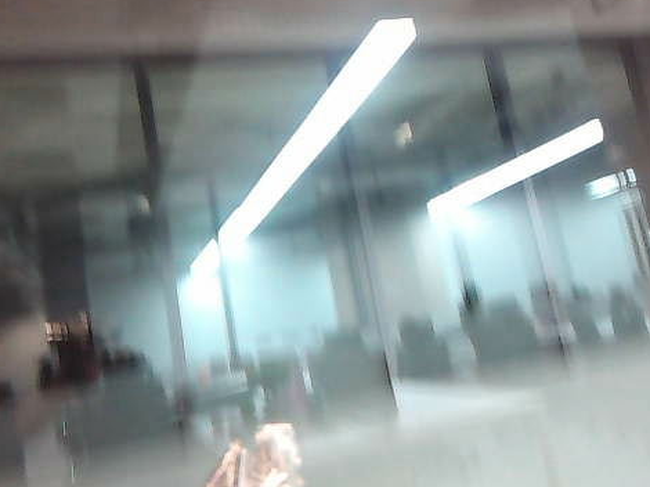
- range the point at <31, 22> to the point at <591, 21> (meters): 2.58
- est. distance the point at <461, 15> to the point at <54, 33> (meters): 1.84
- Euclidean distance the point at <381, 2> to the point at <623, 65> (meters): 1.33
